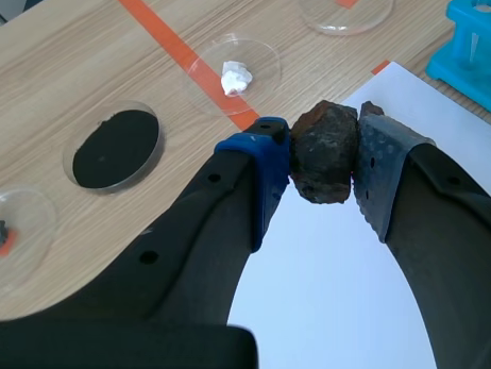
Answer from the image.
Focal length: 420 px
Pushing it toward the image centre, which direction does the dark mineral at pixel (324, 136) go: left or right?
left

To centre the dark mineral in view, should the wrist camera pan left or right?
right

